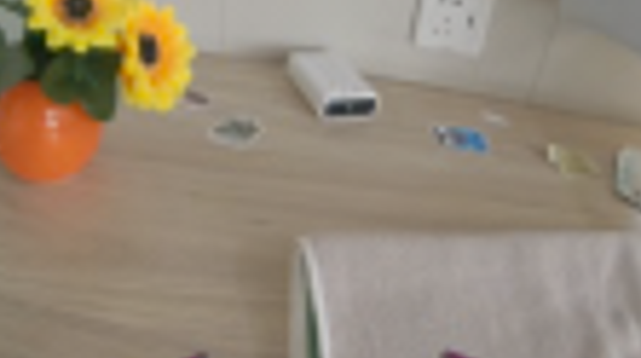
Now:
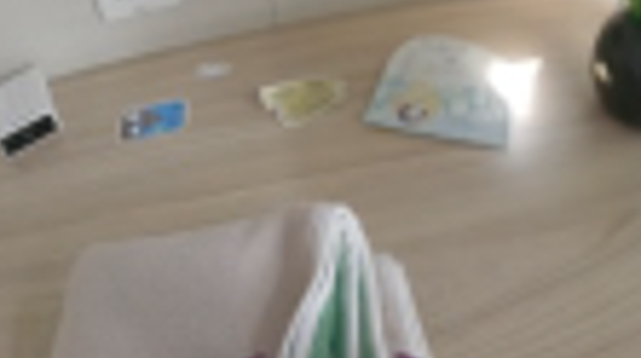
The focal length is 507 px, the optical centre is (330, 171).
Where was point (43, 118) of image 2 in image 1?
[368, 99]
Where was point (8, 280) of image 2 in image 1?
[367, 219]
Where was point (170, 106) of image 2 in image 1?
[471, 133]
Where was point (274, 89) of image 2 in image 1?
[553, 149]
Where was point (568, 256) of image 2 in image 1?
out of view
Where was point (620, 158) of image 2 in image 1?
out of view
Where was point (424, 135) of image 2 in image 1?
out of view
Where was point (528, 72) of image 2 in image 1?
out of view
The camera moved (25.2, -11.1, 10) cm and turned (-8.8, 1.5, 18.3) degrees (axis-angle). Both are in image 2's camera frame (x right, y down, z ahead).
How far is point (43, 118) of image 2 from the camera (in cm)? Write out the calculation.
In image 1: (368, 99)
Lens distortion: too large to triangulate
Depth: about 41.3 cm
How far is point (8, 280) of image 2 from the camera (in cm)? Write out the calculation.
In image 1: (367, 219)
Lens distortion: too large to triangulate
Depth: about 30.6 cm
